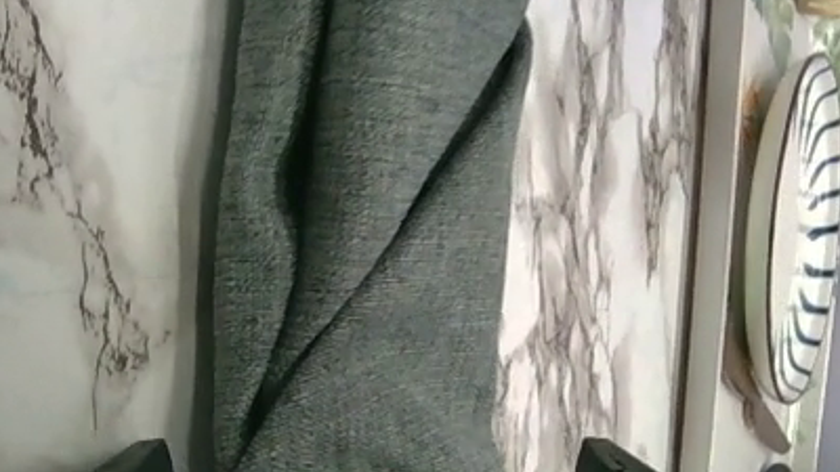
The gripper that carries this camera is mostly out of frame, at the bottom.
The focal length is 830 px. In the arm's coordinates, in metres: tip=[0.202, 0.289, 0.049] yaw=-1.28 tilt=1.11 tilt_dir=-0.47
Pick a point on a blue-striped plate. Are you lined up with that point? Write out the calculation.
Blue-striped plate: pixel (792, 225)
Spot straight below the gripper: (316, 448)
Gap right in the picture ~ 0.443 m
Gap up in the picture ~ 0.033 m
Picture right, in the arm's axes = (cos(yaw), sin(yaw)) = (cos(-1.28), sin(-1.28)) = (0.287, -0.958)
Picture up, in the arm's axes = (-sin(yaw), cos(yaw)) = (0.958, 0.287)
Move = gap right * picture right + gap up * picture up = 0.443 * (0.287, -0.958) + 0.033 * (0.958, 0.287) = (0.159, -0.415) m
Goal = tip + move = (0.202, 0.289) + (0.159, -0.415) = (0.361, -0.126) m
Distance to move = sqrt(0.159**2 + (-0.415)**2) = 0.444 m
Lined up (within 0.02 m)? 0.444 >= 0.02, so no
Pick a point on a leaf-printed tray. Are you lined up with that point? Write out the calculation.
Leaf-printed tray: pixel (773, 32)
Spot straight below the gripper: (316, 448)
Gap right in the picture ~ 0.399 m
Gap up in the picture ~ 0.141 m
Picture right, in the arm's axes = (cos(yaw), sin(yaw)) = (cos(-1.28), sin(-1.28)) = (0.287, -0.958)
Picture up, in the arm's axes = (-sin(yaw), cos(yaw)) = (0.958, 0.287)
Move = gap right * picture right + gap up * picture up = 0.399 * (0.287, -0.958) + 0.141 * (0.958, 0.287) = (0.250, -0.342) m
Goal = tip + move = (0.202, 0.289) + (0.250, -0.342) = (0.452, -0.053) m
Distance to move = sqrt(0.250**2 + (-0.342)**2) = 0.424 m
Lined up (within 0.02 m)? 0.424 >= 0.02, so no
